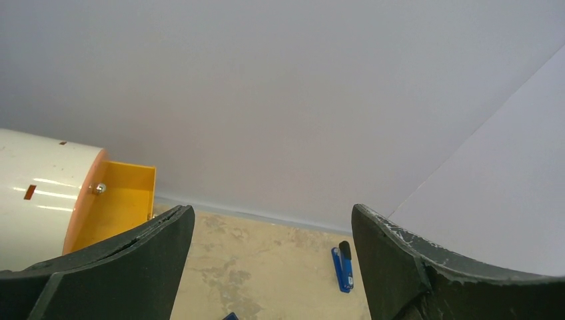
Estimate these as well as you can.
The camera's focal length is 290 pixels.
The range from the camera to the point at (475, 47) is 68 cm.
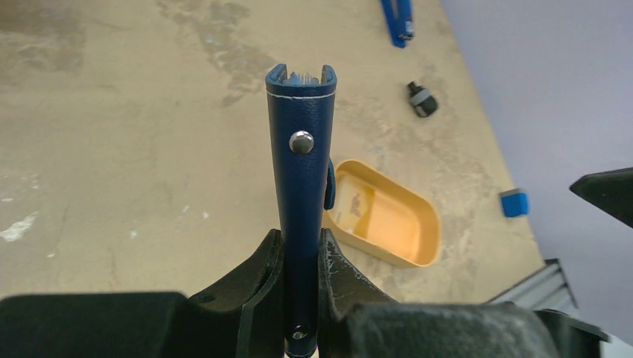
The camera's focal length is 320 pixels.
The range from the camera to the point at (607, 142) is 56 cm.
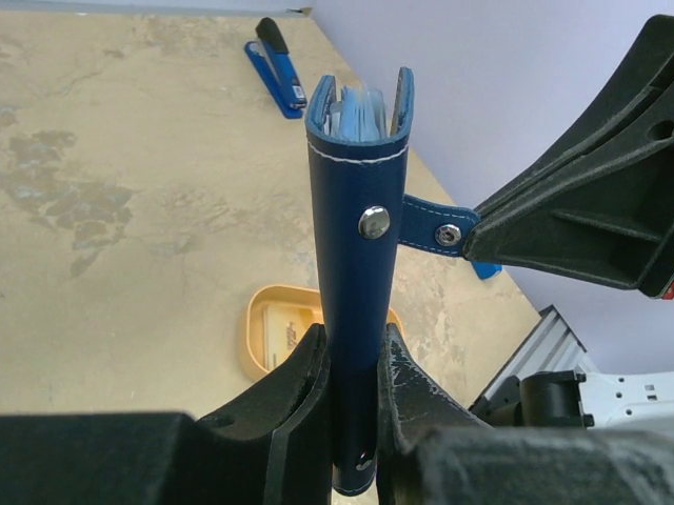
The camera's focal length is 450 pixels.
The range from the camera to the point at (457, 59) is 73 cm.
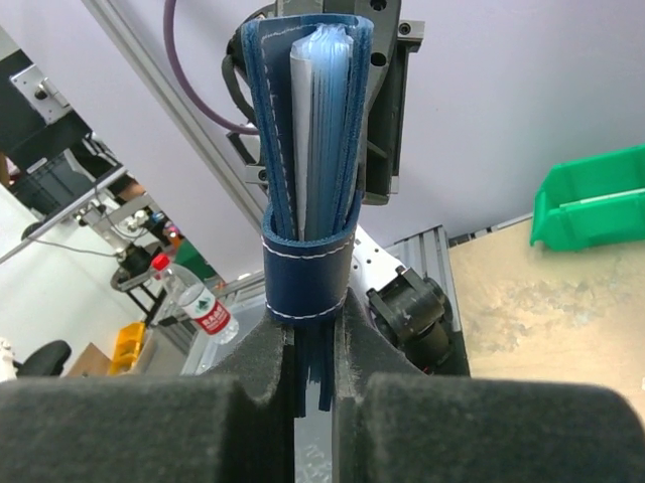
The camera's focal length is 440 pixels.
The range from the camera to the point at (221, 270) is 118 cm.
